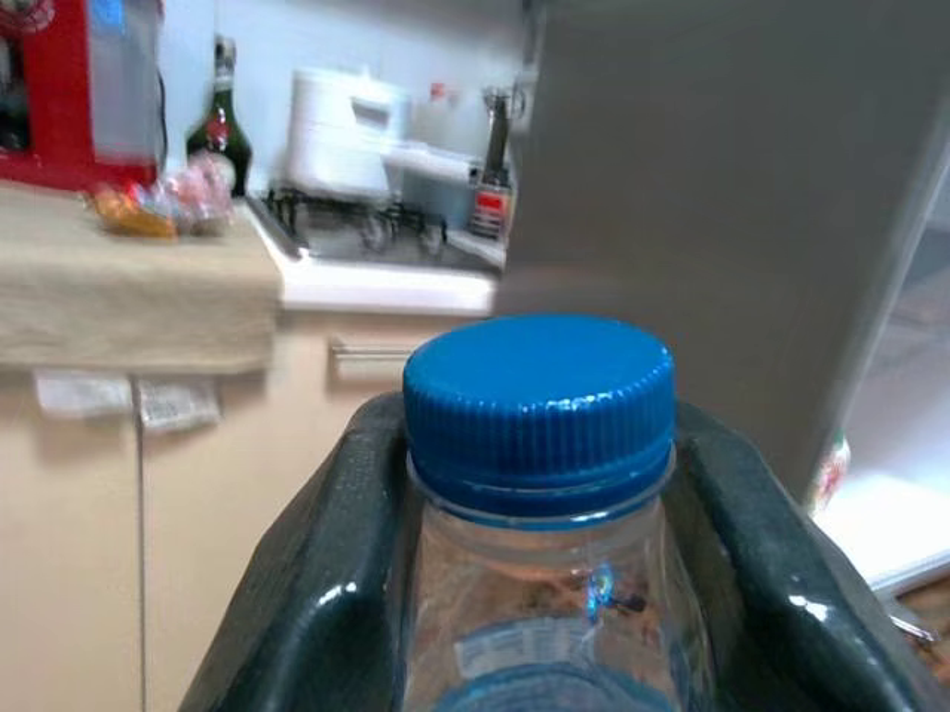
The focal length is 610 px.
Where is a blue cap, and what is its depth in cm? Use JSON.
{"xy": [539, 416], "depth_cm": 5.9}
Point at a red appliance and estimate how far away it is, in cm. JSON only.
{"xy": [86, 60], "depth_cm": 74.4}
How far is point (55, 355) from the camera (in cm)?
52.5
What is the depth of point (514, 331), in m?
0.08
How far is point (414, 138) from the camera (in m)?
1.00
